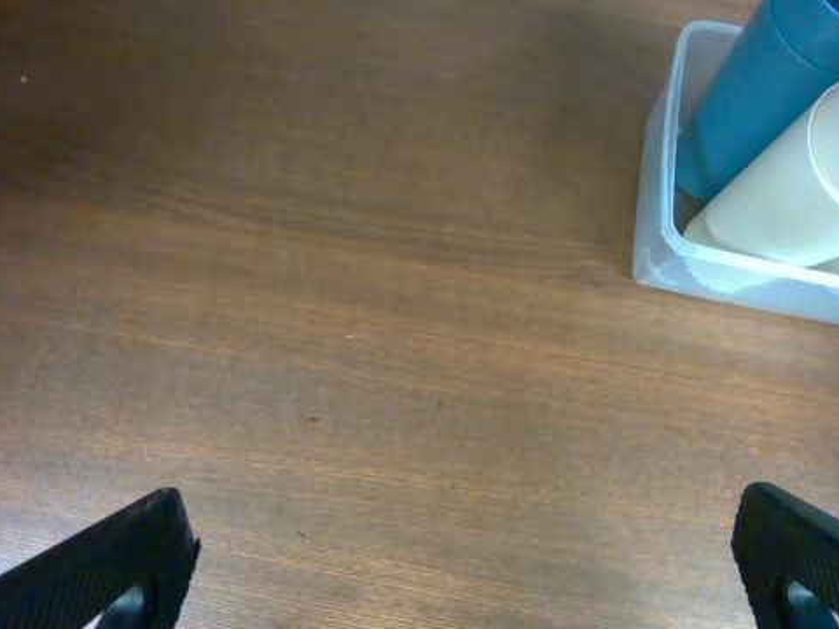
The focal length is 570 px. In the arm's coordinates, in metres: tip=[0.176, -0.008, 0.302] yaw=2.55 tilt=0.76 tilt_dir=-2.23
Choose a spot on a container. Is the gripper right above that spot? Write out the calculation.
Container: at (684, 268)
Where the gripper would land: (437, 498)
Error right in the image: about 0.166 m
Error up in the image: about 0.153 m
Image right, in the arm's axes = (cos(yaw), sin(yaw)) = (cos(2.55), sin(2.55)) = (-0.830, 0.558)
Image up, in the arm's axes = (-sin(yaw), cos(yaw)) = (-0.558, -0.830)
Move = error right * image right + error up * image up = 0.166 * (-0.830, 0.558) + 0.153 * (-0.558, -0.830) = (-0.223, -0.034) m
New position = tip + move = (0.176, -0.008) + (-0.223, -0.034) = (-0.047, -0.042) m
Length of the move = sqrt((-0.223)^2 + (-0.034)^2) = 0.226 m
Lined up (within 0.02 m)? 0.226 >= 0.02, so no
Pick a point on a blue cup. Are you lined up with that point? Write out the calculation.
Blue cup: at (808, 41)
Where the gripper would land: (437, 498)
Error right in the image: about 0.189 m
Error up in the image: about 0.235 m
Image right, in the arm's axes = (cos(yaw), sin(yaw)) = (cos(2.55), sin(2.55)) = (-0.830, 0.558)
Image up, in the arm's axes = (-sin(yaw), cos(yaw)) = (-0.558, -0.830)
Move = error right * image right + error up * image up = 0.189 * (-0.830, 0.558) + 0.235 * (-0.558, -0.830) = (-0.288, -0.090) m
New position = tip + move = (0.176, -0.008) + (-0.288, -0.090) = (-0.112, -0.098) m
Length of the move = sqrt((-0.288)^2 + (-0.090)^2) = 0.302 m
Lined up (within 0.02 m)? 0.302 >= 0.02, so no
